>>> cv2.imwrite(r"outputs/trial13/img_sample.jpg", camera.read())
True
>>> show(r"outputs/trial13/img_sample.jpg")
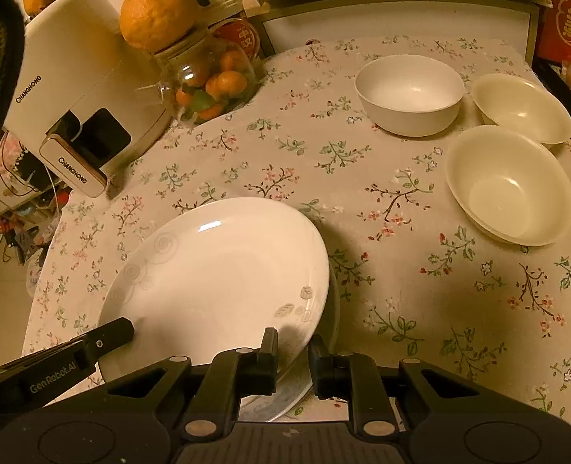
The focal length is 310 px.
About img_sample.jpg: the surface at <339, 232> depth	24 centimetres.
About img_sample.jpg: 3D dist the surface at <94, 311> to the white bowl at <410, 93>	44 centimetres.
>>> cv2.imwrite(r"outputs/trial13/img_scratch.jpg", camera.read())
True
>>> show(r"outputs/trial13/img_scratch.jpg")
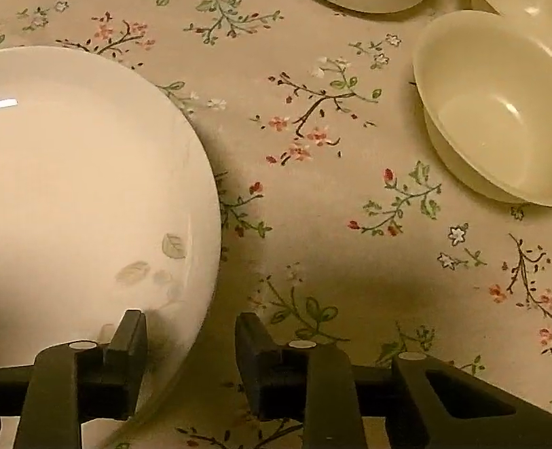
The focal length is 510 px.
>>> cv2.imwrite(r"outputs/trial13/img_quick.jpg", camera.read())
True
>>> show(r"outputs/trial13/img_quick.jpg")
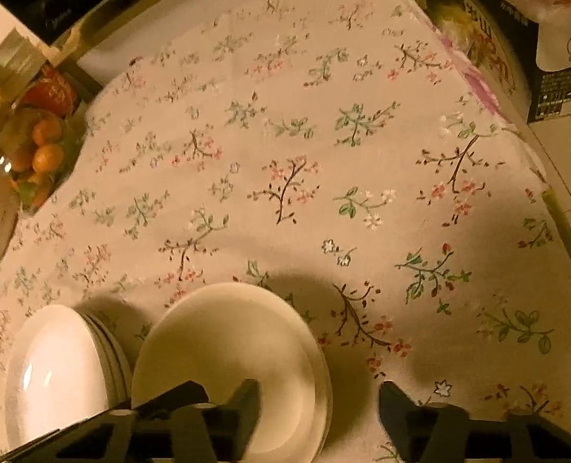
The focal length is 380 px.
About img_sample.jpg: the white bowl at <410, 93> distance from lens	30 centimetres.
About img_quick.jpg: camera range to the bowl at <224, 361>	18 centimetres.
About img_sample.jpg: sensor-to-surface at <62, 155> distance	30 centimetres.
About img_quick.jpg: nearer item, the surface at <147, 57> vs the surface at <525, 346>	The surface at <525, 346>.
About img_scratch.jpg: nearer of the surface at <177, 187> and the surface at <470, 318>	The surface at <177, 187>.
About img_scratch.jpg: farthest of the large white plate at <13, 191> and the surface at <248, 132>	The surface at <248, 132>.
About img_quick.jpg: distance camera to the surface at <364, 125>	27 centimetres.
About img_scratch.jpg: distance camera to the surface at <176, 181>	18 centimetres.
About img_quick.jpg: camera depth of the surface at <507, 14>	42 centimetres.
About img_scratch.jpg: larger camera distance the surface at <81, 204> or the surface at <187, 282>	The surface at <81, 204>.
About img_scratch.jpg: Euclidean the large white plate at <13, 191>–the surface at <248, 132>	11 centimetres.
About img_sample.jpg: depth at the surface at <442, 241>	21 centimetres.
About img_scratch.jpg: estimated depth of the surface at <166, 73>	25 centimetres.
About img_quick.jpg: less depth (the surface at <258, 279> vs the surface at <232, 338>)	The surface at <232, 338>.
